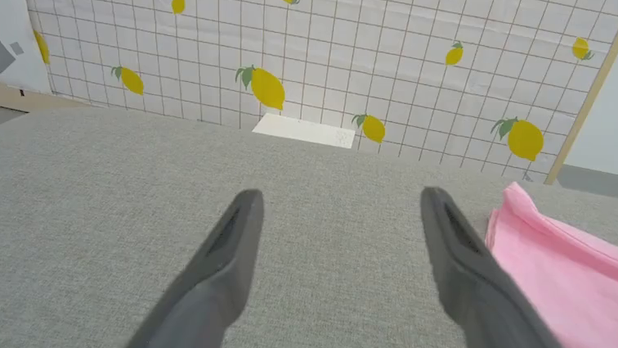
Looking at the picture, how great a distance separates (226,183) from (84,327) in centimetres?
14.3

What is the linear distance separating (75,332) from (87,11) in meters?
0.825

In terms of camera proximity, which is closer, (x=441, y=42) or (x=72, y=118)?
(x=72, y=118)

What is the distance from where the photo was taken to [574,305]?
250 mm

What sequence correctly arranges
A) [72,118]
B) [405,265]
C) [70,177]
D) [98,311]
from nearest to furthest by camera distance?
1. [98,311]
2. [405,265]
3. [70,177]
4. [72,118]

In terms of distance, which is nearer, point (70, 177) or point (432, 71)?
point (70, 177)

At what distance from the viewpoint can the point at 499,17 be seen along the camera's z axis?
2.272 feet

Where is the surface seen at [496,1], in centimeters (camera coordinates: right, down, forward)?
(32.4, -29.9, 68.0)

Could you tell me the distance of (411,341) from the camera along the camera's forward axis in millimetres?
219

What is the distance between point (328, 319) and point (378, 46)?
638 mm

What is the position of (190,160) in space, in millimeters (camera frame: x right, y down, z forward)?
(-100, -12, 346)

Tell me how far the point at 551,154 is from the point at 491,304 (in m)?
0.859

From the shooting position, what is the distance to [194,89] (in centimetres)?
88.8

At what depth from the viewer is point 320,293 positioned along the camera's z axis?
23.9 cm

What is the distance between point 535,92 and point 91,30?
905 millimetres

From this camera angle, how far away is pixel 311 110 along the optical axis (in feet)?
2.814

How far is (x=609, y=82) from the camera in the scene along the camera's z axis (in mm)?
854

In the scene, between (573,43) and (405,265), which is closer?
(405,265)

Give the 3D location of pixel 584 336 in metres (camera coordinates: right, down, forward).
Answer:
(0.164, 0.097, 0.230)

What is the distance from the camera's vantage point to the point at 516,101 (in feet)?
2.485

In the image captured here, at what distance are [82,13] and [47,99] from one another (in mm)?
249

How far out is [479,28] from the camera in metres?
0.708

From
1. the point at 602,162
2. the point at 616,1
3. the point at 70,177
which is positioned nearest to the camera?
the point at 70,177
